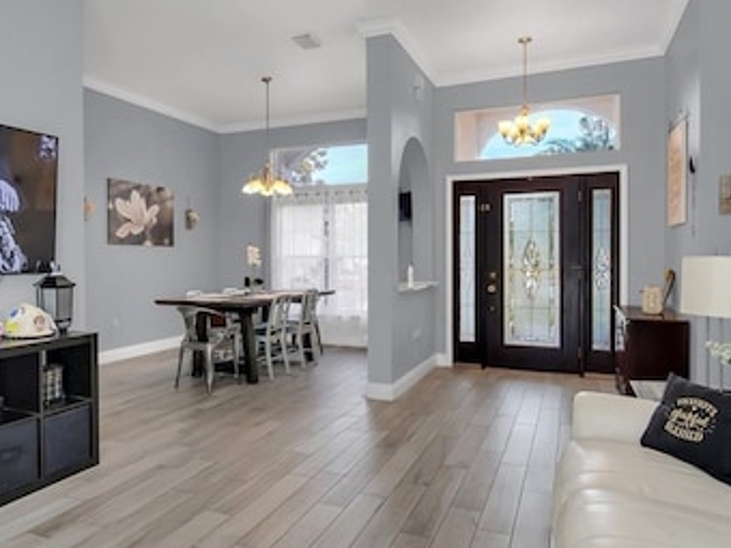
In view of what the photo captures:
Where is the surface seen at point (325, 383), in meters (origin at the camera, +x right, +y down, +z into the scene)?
(-0.43, 1.09, 5.67)

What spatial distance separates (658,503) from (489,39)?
4.60 m

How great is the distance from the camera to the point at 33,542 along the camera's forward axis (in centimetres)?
238

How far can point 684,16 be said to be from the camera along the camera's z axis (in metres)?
4.76

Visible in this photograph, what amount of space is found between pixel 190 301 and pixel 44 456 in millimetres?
2644

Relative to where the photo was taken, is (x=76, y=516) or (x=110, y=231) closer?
(x=76, y=516)

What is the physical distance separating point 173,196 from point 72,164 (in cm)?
416

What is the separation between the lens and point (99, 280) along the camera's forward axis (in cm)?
638

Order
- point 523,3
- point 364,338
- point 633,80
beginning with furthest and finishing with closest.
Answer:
1. point 364,338
2. point 633,80
3. point 523,3

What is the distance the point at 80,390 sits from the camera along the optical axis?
3.22 metres

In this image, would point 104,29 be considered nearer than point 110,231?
Yes

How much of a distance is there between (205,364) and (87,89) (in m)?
3.42

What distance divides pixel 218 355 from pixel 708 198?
4.51 meters

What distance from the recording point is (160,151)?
7328 millimetres

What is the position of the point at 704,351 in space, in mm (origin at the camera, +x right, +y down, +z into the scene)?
(2264, 523, 4174)

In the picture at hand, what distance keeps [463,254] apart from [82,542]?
5.13 m

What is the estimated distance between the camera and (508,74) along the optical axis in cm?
635

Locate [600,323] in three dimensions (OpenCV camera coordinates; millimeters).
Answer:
(2416, 514, 6309)

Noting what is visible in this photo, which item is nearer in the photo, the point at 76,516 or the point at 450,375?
the point at 76,516

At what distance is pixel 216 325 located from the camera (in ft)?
19.4

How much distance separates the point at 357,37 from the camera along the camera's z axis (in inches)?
207

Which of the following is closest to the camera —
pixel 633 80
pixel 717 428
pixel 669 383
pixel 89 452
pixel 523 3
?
pixel 717 428

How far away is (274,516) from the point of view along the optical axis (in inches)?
108
